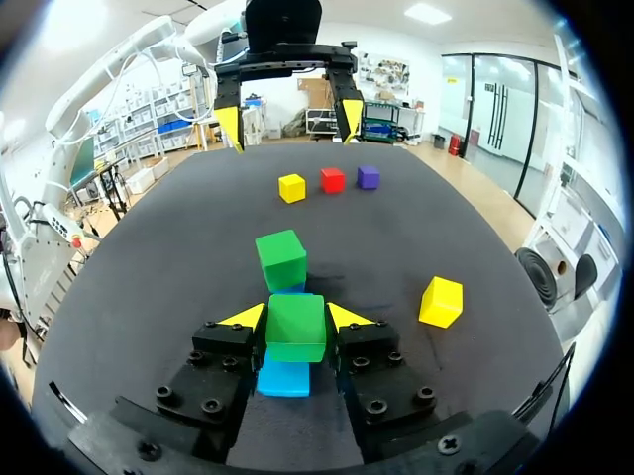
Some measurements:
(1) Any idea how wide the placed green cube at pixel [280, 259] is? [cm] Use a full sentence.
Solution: The placed green cube at pixel [280, 259] has a width of 3.0 centimeters.
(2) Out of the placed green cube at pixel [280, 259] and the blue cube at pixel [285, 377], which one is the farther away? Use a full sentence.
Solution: Between the placed green cube at pixel [280, 259] and the blue cube at pixel [285, 377], the greater distance from the camera belongs to the placed green cube.
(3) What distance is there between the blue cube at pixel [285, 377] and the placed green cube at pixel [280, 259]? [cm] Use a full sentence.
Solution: The actual distance between the blue cube at pixel [285, 377] and the placed green cube at pixel [280, 259] is close to 7.6 centimeters.
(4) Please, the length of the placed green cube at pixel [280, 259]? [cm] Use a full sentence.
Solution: Measured end to end, the placed green cube at pixel [280, 259] is approximately 4.2 centimeters.
